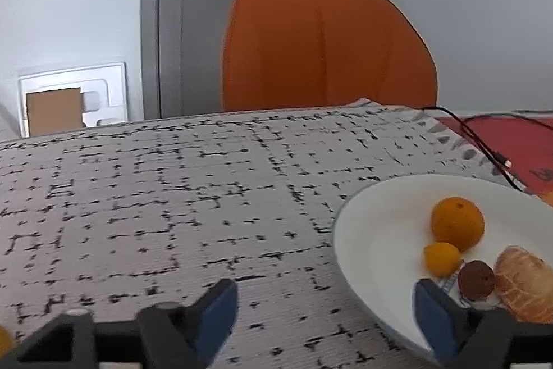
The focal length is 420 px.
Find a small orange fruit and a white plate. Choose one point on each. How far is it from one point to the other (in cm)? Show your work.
Small orange fruit: pixel (458, 221), depth ≈ 29.3 cm
White plate: pixel (380, 234), depth ≈ 29.3 cm
Offset across the image ≈ 5.8 cm
Depth offset = 29.3 - 29.3 = 0.0 cm
Distance = √(offset across the image² + depth offset²) = √(5.8² + 0.0²) = 5.8 cm
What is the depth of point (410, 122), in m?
0.54
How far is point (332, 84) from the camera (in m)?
0.84
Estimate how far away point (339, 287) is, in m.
0.27
